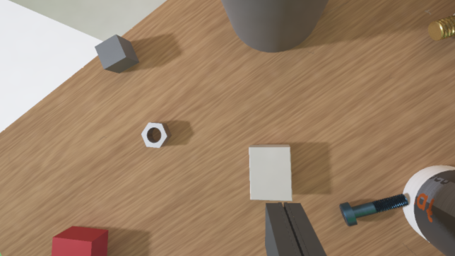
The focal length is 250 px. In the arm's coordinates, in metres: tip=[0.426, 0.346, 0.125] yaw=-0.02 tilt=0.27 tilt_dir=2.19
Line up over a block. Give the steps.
Block: pixel (270, 172)
Where the gripper would land: (278, 188)
Offset right in the image ≈ -0.005 m
Offset up in the image ≈ 0.011 m
Image right, in the arm's axes = (cos(yaw), sin(yaw)) = (cos(-0.02), sin(-0.02)) = (1.000, -0.020)
Image up, in the arm's axes = (-sin(yaw), cos(yaw)) = (0.020, 1.000)
Move = offset right × image right + offset up × image up = -0.005 × (1.000, -0.020) + 0.011 × (0.020, 1.000) = (-0.005, 0.011) m
New position = tip + move = (0.426, 0.346) + (-0.005, 0.011) = (0.421, 0.357) m
Length of the move = √((-0.005)² + 0.011²) = 0.012 m
Already lined up (within 0.02 m)? 0.012 < 0.02, so yes
